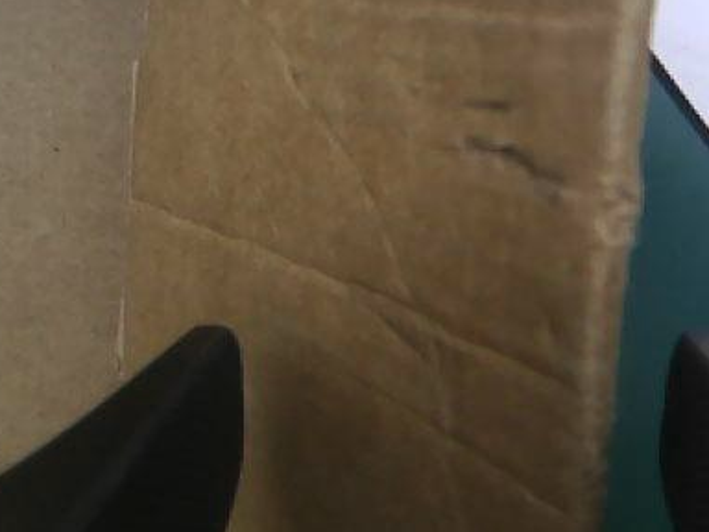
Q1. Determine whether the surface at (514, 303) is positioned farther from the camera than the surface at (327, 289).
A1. No

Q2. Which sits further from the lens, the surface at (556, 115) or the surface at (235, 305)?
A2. The surface at (235, 305)

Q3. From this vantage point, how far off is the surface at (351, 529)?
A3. Roughly 128 mm

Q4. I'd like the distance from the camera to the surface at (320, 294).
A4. Roughly 127 mm

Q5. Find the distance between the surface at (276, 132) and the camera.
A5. Roughly 132 mm

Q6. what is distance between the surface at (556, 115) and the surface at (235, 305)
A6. Roughly 72 mm

